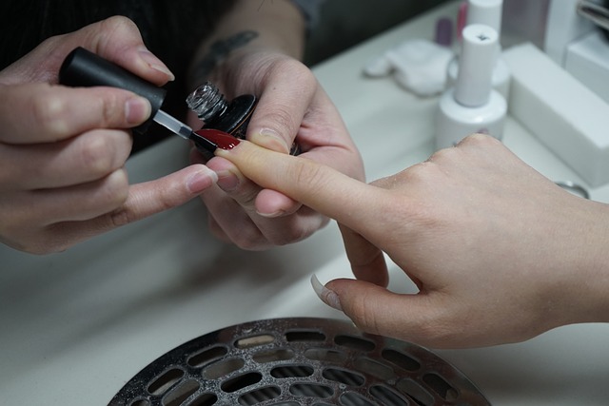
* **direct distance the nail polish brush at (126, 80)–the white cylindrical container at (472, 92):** 191 millimeters
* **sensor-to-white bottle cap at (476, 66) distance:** 548 millimeters
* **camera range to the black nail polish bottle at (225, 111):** 494 millimeters
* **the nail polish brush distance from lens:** 447 millimeters
